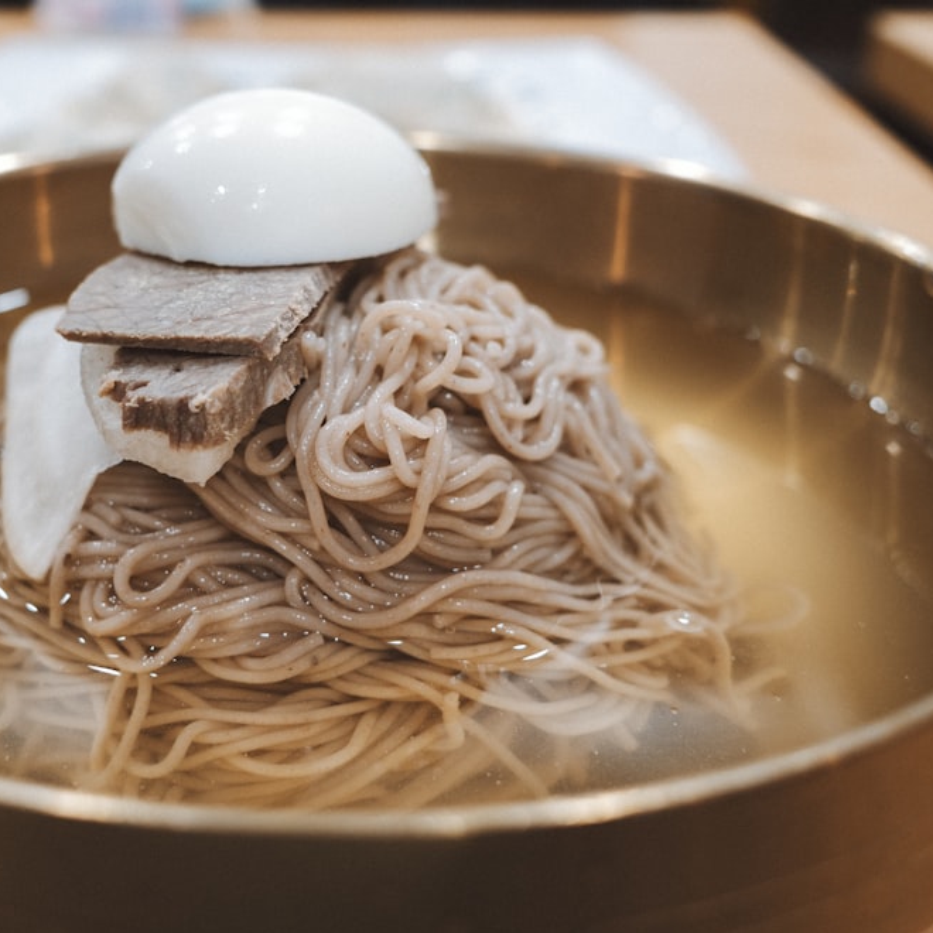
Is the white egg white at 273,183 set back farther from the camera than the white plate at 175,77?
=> Nope.
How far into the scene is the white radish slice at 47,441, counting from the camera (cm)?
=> Approx. 26.3 centimeters.
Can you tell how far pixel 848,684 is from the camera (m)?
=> Approx. 0.244 meters.
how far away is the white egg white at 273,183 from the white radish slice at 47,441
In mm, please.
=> Approx. 52 millimeters.
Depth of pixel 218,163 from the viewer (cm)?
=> Approx. 25.2 centimeters.
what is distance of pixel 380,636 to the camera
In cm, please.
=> Approx. 25.0 centimeters.
